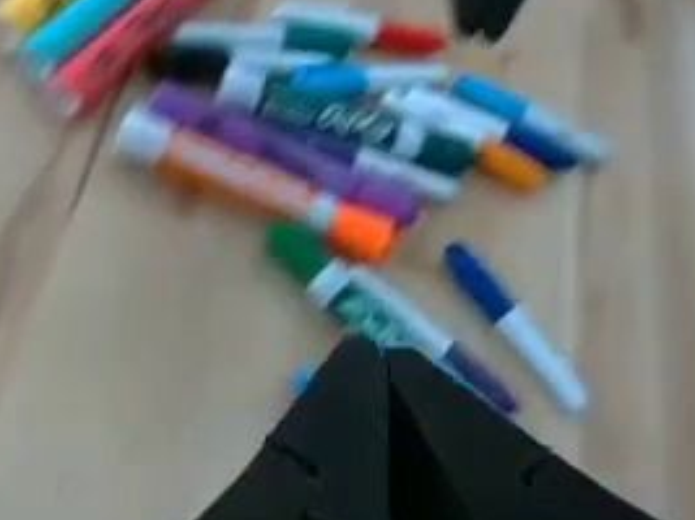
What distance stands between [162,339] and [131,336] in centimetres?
1.1

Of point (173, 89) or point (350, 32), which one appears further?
point (350, 32)

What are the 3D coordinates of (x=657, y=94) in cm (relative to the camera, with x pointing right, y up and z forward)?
(17.5, 9.4, 48.2)

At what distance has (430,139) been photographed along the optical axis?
1.262ft

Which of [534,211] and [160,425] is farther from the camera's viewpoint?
[534,211]

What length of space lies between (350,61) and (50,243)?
6.82 inches

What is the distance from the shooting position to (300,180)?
1.139 ft

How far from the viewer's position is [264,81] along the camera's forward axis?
36.3 centimetres

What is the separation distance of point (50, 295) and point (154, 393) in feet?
0.170

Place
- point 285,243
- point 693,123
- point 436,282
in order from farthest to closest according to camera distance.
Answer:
point 693,123, point 436,282, point 285,243

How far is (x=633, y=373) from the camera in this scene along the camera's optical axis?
1.249 ft

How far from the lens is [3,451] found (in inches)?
10.62

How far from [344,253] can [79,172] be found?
11.1 cm

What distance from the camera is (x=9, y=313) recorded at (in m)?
0.290

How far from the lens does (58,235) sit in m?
0.310

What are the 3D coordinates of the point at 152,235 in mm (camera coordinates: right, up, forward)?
(-76, 10, 325)

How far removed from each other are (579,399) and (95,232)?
0.679 ft

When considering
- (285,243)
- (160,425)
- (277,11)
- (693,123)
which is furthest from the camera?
(693,123)

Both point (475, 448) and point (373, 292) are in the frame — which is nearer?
point (475, 448)

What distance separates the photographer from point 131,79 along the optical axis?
353 millimetres

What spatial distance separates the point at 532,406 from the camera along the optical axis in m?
0.353

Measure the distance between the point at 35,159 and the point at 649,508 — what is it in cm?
28.3

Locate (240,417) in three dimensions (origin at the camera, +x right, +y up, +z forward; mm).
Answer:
(-39, -57, 305)
